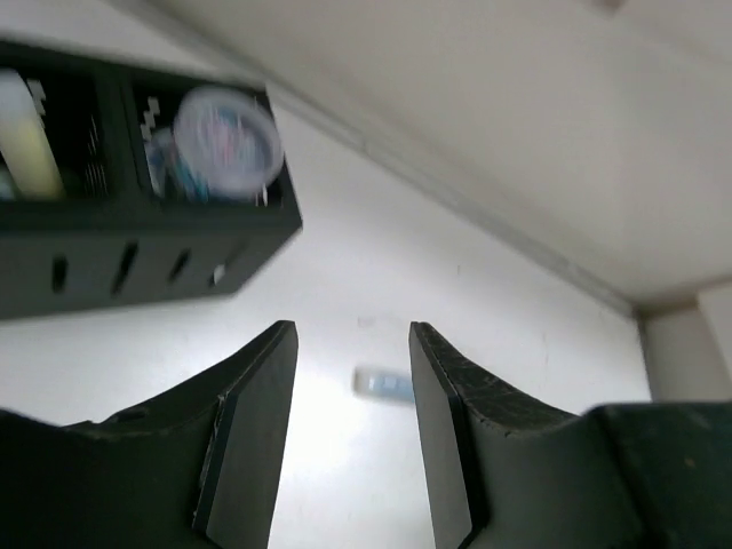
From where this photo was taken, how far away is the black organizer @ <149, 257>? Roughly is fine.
25 cm
